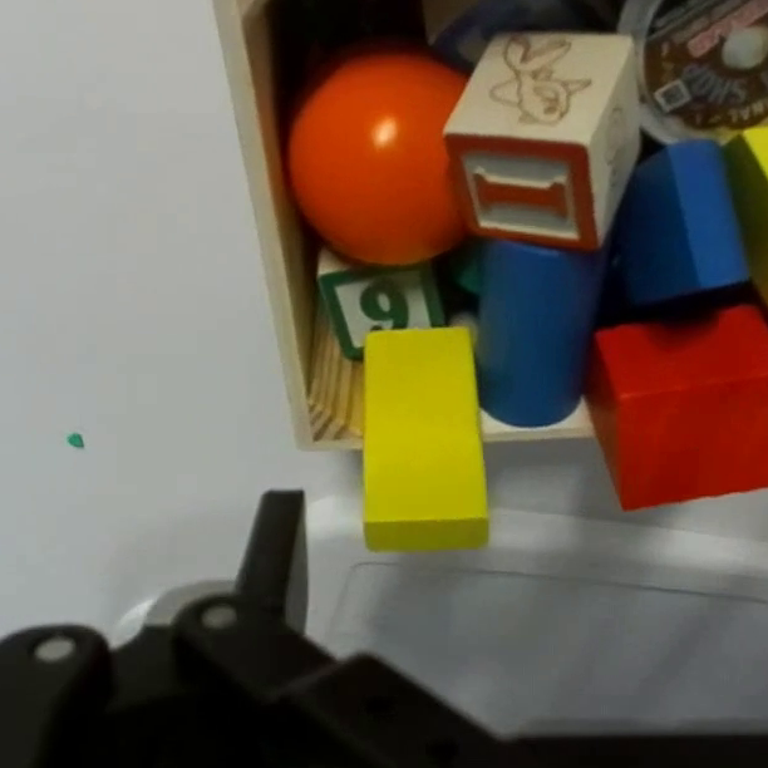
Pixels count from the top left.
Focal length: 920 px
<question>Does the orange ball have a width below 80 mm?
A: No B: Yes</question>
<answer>B: Yes</answer>
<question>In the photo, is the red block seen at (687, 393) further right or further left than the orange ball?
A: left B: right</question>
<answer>B: right</answer>
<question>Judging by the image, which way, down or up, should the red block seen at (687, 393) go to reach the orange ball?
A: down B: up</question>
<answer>B: up</answer>
